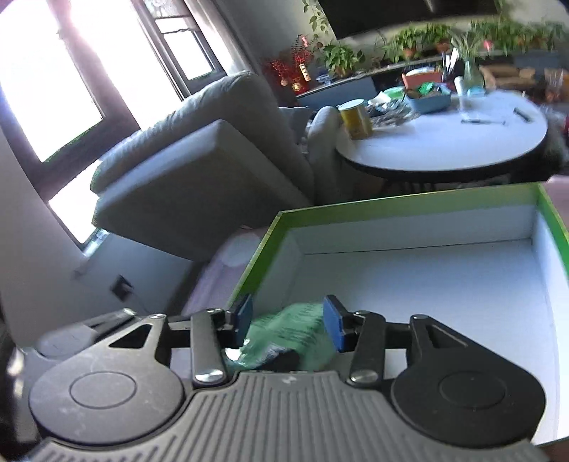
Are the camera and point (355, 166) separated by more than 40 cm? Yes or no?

yes

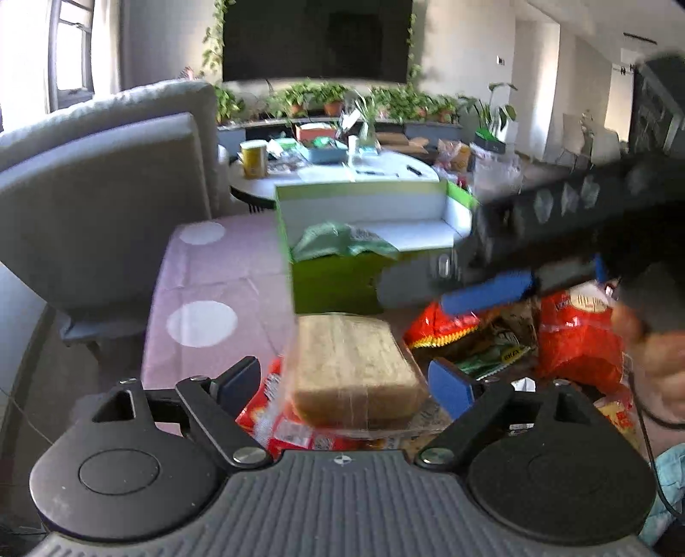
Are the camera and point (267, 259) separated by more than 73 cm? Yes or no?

no

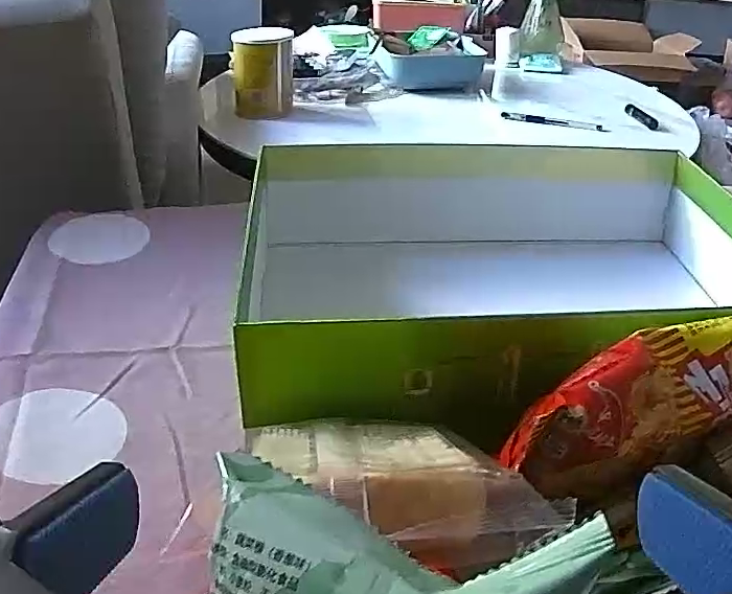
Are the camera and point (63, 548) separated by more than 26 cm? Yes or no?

no

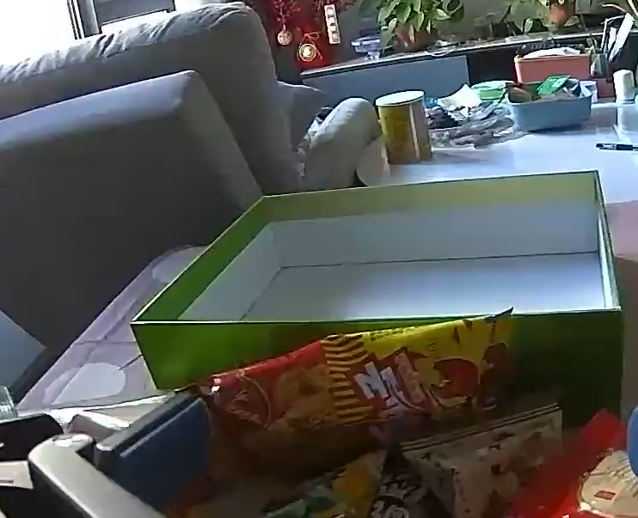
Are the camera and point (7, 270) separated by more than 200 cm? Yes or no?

no

